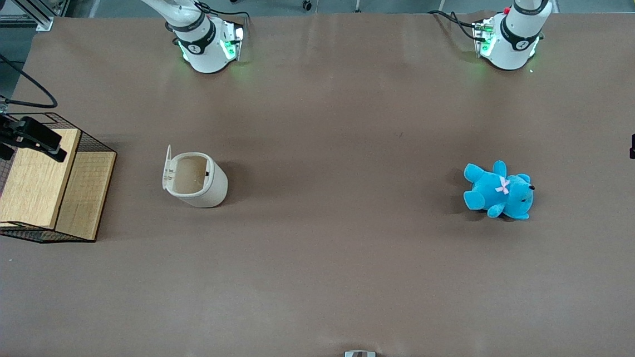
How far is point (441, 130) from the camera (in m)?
1.195
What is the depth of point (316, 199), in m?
1.125
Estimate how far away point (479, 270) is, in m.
1.033
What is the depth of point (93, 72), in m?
1.304
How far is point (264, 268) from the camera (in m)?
1.050
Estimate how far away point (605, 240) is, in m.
1.060
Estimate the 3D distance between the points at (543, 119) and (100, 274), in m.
1.439
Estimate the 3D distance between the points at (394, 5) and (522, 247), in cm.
196.2
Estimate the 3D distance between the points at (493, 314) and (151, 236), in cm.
101.0
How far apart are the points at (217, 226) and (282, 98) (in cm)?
47.5
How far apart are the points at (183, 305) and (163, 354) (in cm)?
13.0
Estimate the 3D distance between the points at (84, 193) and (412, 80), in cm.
110.3
